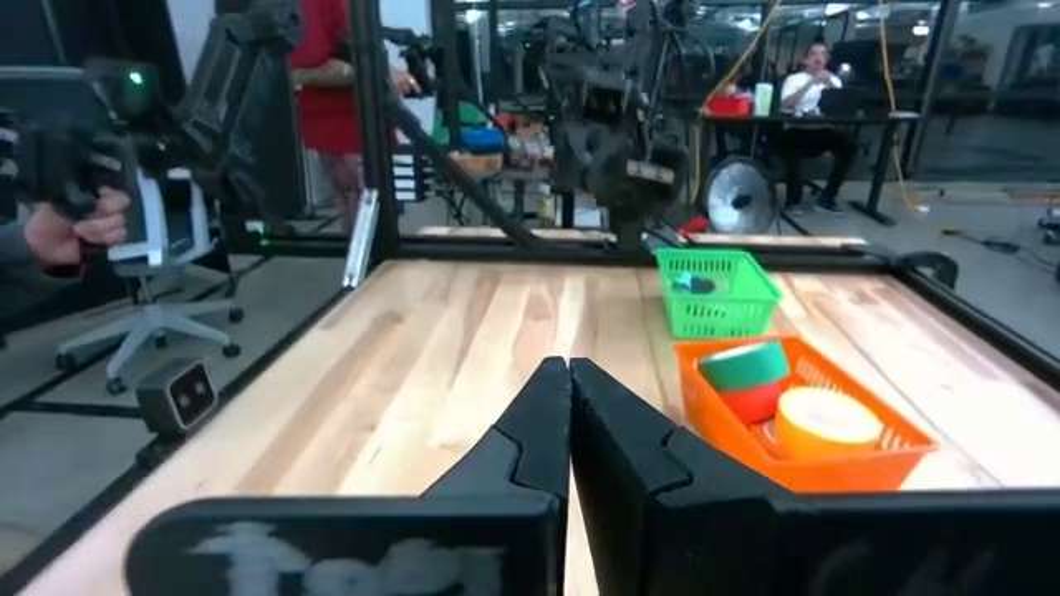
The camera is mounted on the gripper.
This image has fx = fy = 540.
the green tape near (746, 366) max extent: 5.9cm
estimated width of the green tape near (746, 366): 3.1cm
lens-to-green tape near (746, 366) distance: 39.4cm
